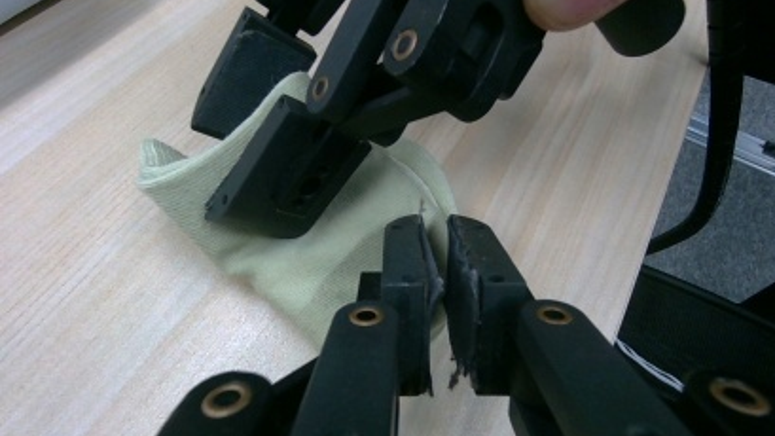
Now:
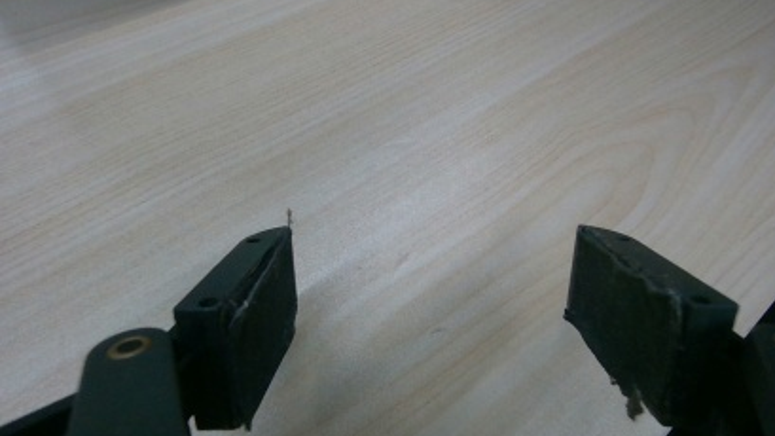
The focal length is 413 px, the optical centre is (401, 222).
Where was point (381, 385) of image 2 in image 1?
out of view
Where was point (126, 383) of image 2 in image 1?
on the gripper
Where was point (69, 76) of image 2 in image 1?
out of view
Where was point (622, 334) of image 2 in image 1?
on the gripper
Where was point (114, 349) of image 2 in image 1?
on the gripper
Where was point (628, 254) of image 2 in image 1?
on the gripper
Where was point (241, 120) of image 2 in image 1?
out of view
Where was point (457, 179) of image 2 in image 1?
out of view
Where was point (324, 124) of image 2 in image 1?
out of view
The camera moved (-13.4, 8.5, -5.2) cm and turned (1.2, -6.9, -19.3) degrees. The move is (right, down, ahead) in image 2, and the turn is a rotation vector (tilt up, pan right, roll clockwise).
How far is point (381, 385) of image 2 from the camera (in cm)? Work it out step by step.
Same point in image 1: out of view, so can't triangulate
Depth by eye ≈ 10.9 cm
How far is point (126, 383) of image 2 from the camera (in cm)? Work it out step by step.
Same point in image 1: it moves with the camera, so can't triangulate
Depth by eye ≈ 5.4 cm
